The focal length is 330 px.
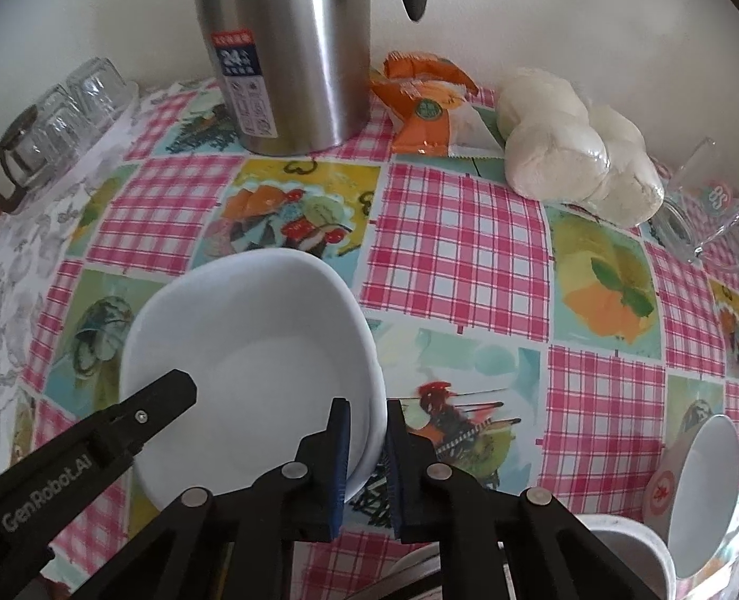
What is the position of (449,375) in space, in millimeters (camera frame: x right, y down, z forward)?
(45, 42, 175)

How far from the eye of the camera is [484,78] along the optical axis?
31.8 centimetres

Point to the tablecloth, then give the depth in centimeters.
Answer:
(462, 256), 20.4 centimeters

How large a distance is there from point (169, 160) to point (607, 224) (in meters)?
0.401

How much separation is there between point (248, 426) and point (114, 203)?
0.254 metres

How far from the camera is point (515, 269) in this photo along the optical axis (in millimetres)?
202

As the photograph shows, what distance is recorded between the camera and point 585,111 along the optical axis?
0.635 ft

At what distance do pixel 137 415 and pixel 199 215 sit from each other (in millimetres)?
171

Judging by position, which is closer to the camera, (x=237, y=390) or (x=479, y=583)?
(x=479, y=583)

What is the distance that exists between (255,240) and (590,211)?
0.866 ft

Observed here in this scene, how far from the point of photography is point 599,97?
28.4 centimetres

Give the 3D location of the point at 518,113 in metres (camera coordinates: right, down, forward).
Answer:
(0.113, -0.143, 0.199)

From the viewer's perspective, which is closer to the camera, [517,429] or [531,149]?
[517,429]

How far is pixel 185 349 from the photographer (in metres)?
0.143

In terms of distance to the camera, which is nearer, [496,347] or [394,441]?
[394,441]

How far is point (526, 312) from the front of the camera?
0.191 meters

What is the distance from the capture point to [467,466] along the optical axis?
0.155m

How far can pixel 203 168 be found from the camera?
0.793ft
